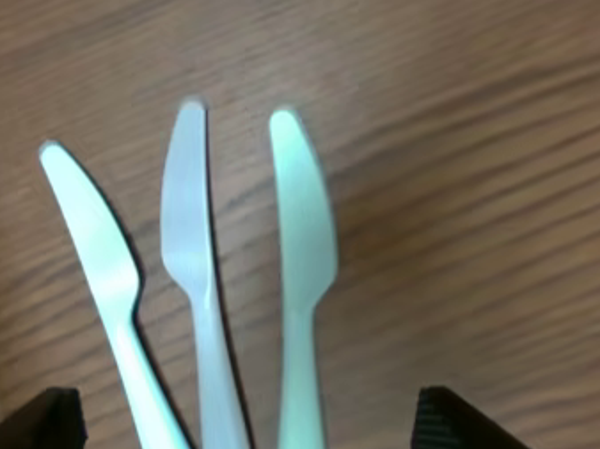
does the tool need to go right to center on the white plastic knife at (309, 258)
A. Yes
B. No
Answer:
A.
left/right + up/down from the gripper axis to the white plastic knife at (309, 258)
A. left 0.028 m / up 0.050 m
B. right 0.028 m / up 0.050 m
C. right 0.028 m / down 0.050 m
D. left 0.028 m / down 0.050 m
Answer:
C.
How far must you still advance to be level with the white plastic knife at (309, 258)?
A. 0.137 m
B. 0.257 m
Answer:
A.
